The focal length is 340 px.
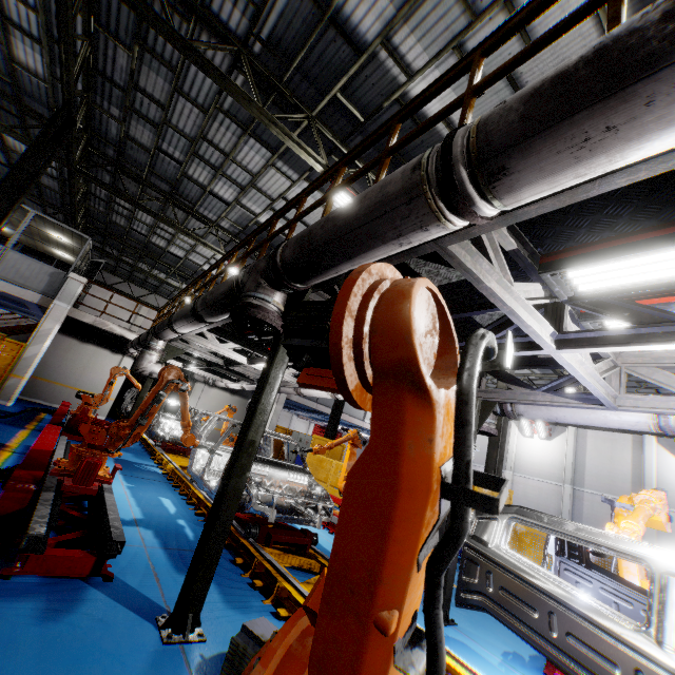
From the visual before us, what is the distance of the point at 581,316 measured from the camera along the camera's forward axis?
360 cm

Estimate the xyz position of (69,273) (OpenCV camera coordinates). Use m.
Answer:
(-11.07, -2.63, 13.91)

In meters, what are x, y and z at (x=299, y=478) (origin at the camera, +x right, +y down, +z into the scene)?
(-0.75, 2.75, 6.60)

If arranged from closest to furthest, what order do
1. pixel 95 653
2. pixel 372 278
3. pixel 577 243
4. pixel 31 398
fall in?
pixel 372 278 < pixel 95 653 < pixel 577 243 < pixel 31 398

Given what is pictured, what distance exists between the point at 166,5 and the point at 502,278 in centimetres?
809

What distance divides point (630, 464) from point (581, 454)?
2524 mm

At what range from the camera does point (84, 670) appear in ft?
7.55

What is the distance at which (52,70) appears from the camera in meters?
9.30

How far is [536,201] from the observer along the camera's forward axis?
1.86 meters

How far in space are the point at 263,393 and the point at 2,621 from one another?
250cm

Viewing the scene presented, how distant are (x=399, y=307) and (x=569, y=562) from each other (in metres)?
4.10

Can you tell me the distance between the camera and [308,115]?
26.6 feet

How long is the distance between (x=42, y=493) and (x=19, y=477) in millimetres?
406

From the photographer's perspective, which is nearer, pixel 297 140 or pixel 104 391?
pixel 297 140

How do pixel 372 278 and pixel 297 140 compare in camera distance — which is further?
pixel 297 140

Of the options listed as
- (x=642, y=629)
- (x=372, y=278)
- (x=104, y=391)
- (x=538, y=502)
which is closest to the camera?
(x=372, y=278)

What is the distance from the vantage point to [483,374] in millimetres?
6152

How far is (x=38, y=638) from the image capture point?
2.44m

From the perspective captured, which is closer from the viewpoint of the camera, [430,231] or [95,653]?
[430,231]

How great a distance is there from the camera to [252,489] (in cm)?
521

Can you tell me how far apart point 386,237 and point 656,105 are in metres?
1.35

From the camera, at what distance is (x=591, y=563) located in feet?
10.5

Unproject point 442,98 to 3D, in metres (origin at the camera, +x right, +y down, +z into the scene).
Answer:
(2.20, -5.01, 7.07)
